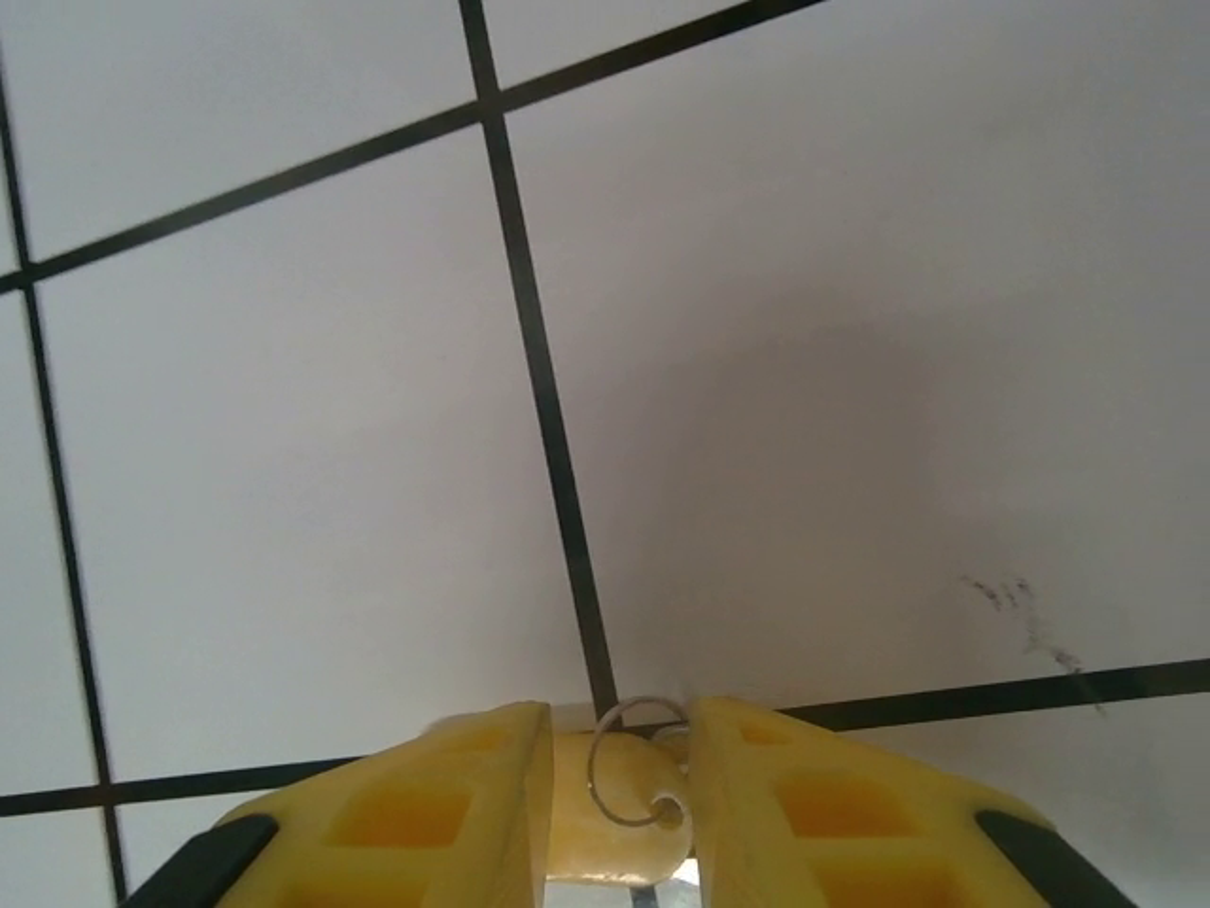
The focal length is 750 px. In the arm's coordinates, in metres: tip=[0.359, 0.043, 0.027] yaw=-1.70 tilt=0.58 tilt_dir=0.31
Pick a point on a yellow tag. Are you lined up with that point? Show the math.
Yellow tag: pixel (613, 806)
Going straight down, the gripper lands at: (651, 701)
Gap right in the picture ≈ -0.004 m
Gap up in the picture ≈ -0.014 m
Picture right, in the arm's axes = (cos(yaw), sin(yaw)) = (cos(-1.70), sin(-1.70)) = (-0.129, -0.992)
Picture up, in the arm's axes = (-sin(yaw), cos(yaw)) = (0.992, -0.129)
Move = gap right * picture right + gap up * picture up = -0.004 * (-0.129, -0.992) + (-0.014) * (0.992, -0.129) = (-0.013, 0.006) m
Goal = tip + move = (0.359, 0.043) + (-0.013, 0.006) = (0.346, 0.049) m
Length of the move = sqrt((-0.013)^2 + 0.006^2) = 0.014 m
Lined up (within 0.02 m)? 0.014 < 0.02, so yes
